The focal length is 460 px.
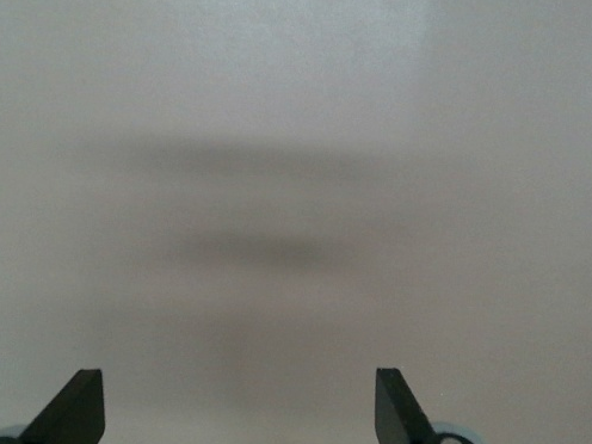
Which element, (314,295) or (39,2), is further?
(314,295)

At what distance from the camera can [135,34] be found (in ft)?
1.36

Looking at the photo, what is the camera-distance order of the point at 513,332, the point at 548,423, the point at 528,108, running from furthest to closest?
1. the point at 548,423
2. the point at 513,332
3. the point at 528,108

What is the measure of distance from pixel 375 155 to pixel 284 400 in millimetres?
306

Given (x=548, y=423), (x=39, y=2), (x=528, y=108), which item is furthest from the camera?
(x=548, y=423)

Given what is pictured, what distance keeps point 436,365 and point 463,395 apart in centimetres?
5.5

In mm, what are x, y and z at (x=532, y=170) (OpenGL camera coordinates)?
(238, 53, -475)

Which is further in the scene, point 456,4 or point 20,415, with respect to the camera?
point 20,415

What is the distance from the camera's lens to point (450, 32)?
16.89 inches

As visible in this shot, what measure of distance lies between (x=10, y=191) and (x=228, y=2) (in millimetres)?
293

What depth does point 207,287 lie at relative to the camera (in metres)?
0.50

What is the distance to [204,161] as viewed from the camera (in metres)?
0.46

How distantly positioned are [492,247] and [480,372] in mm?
156

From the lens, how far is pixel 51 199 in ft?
1.52

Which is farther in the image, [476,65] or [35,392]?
[35,392]

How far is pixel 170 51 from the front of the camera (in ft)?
1.39

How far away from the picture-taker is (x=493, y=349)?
0.54m

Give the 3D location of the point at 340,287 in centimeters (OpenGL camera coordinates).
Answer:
(4.8, -7.0, -50.8)

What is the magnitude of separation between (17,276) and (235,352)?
0.26 m

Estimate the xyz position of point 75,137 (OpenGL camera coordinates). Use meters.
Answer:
(-0.219, 0.084, -0.445)

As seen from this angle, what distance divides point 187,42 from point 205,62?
2.4 cm

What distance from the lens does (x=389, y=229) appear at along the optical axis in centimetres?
48.9

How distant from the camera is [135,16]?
0.41 m
